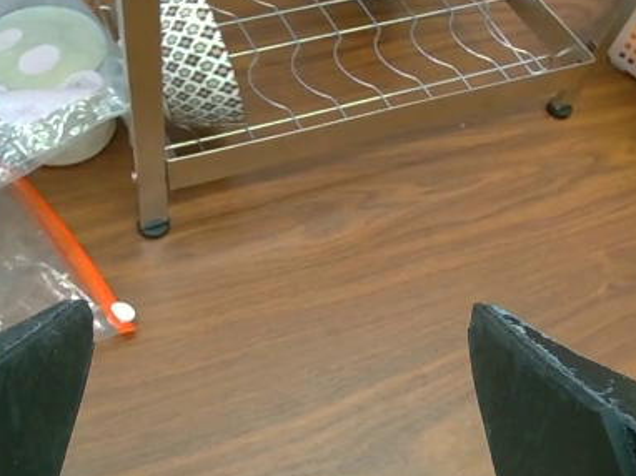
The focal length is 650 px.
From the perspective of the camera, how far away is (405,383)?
17.48 inches

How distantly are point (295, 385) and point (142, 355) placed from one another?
0.102m

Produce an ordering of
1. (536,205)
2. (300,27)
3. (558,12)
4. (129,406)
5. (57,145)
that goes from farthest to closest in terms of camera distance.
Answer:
1. (558,12)
2. (300,27)
3. (536,205)
4. (129,406)
5. (57,145)

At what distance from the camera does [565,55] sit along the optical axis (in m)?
0.549

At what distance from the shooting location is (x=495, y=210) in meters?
0.532

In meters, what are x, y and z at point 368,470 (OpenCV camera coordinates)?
(0.032, 0.145, 0.412)

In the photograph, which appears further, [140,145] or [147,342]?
[147,342]

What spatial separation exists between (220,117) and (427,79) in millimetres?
237

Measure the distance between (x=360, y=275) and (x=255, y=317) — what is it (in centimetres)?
8.4

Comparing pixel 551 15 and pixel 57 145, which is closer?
pixel 57 145

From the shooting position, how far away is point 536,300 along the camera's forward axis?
1.620 feet

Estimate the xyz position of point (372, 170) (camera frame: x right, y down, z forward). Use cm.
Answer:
(4.4, -5.6, 53.4)

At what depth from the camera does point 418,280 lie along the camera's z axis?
48.7 centimetres

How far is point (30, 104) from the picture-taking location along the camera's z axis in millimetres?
369

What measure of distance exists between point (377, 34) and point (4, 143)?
1.234ft

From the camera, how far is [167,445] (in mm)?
399

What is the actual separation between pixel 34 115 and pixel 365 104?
0.947 feet

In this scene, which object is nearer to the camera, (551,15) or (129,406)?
(129,406)

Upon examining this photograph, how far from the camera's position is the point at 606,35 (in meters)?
0.522

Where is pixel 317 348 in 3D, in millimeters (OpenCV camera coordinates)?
(-1, 75, 447)

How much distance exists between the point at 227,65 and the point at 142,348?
0.192 metres

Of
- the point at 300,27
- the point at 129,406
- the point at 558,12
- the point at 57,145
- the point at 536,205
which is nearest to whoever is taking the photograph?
the point at 57,145

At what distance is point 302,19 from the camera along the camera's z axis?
0.611 m
